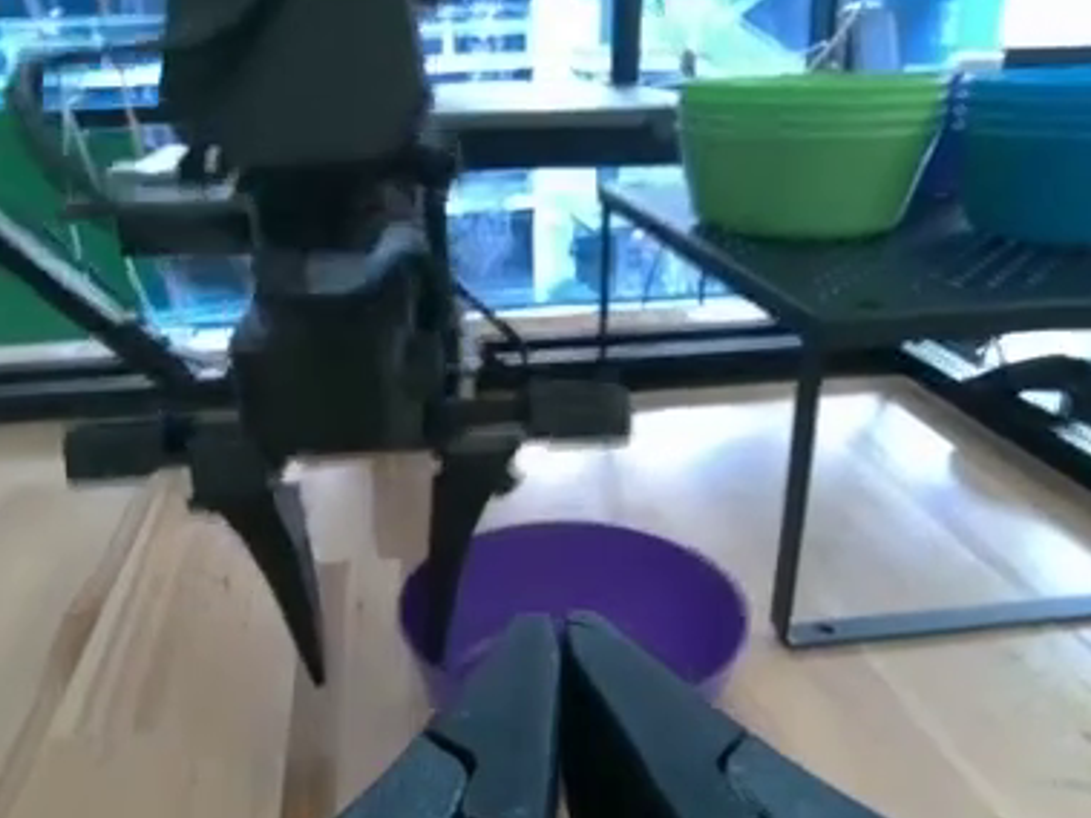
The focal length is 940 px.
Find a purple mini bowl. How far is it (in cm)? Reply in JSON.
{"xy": [551, 571], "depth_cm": 39.1}
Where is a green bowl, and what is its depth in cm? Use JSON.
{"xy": [781, 185], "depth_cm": 41.6}
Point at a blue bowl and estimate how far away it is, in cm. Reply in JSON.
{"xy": [1063, 188], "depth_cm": 37.7}
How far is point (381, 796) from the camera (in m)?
0.064
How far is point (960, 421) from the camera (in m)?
0.586
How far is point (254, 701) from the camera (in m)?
0.356
